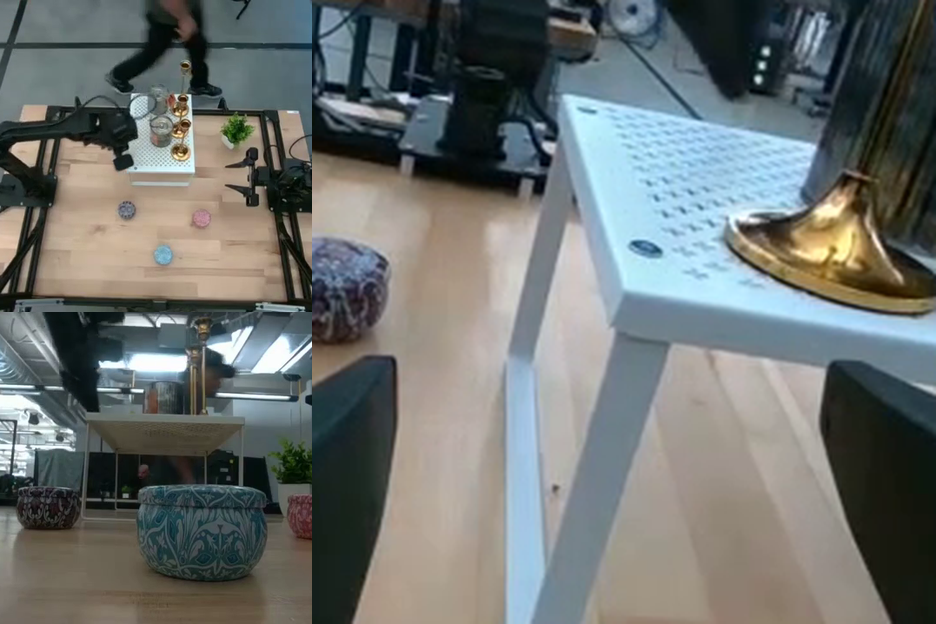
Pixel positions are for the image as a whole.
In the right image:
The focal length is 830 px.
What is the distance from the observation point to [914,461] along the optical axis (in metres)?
0.089

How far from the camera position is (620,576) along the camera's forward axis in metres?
0.340

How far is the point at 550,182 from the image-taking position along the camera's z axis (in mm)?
426

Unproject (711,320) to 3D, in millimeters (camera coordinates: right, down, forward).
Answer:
(22, 2, 213)

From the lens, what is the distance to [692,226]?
0.870 ft

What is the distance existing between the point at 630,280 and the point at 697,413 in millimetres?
266

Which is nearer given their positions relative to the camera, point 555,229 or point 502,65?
point 555,229

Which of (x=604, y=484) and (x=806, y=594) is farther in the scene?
(x=806, y=594)

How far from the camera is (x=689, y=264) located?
0.233 m

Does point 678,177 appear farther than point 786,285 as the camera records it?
Yes

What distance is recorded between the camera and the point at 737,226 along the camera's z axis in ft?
0.848

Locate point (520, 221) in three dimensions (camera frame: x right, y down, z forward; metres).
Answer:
(-0.085, -0.074, 0.665)

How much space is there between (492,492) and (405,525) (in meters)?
0.046

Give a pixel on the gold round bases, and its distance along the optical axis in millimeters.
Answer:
(829,259), 240 millimeters

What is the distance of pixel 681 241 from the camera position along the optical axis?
24.7cm

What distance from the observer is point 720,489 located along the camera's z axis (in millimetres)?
410

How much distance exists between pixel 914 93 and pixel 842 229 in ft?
0.179

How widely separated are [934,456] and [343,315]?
37.9 centimetres
